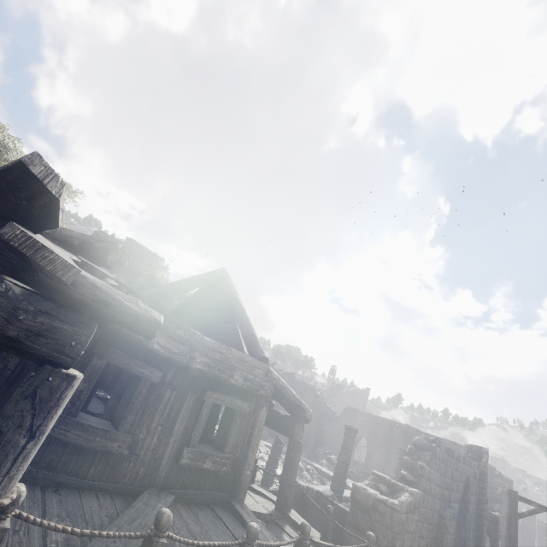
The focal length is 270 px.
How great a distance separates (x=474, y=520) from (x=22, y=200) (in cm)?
2344

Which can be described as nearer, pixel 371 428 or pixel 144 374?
pixel 144 374

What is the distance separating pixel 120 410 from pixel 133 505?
148 cm

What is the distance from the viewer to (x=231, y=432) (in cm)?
625

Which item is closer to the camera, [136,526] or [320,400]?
[136,526]

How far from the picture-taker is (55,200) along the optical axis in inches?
74.6

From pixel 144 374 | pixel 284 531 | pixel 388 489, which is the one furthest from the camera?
pixel 388 489

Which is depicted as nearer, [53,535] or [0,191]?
[0,191]

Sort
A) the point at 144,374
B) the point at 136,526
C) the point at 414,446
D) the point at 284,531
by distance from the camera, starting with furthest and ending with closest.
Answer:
1. the point at 414,446
2. the point at 284,531
3. the point at 144,374
4. the point at 136,526

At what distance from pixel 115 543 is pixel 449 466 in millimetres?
13317

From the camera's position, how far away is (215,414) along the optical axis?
782 cm

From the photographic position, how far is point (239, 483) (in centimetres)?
625

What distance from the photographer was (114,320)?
9.41 feet

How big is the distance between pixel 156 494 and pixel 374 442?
3712cm

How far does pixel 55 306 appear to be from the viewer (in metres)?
2.68

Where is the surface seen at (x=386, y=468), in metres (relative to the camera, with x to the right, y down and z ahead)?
(13.19, 22.74, 31.84)

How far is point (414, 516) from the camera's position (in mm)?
7695

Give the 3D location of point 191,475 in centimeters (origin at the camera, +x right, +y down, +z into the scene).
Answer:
(-168, 413, 559)

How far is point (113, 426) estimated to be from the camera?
193 inches

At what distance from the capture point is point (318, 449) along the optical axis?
28078 mm

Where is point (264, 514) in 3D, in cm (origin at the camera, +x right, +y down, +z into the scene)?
(-22, 587, 667)

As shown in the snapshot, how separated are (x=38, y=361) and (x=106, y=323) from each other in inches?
24.5

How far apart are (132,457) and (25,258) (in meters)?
4.27
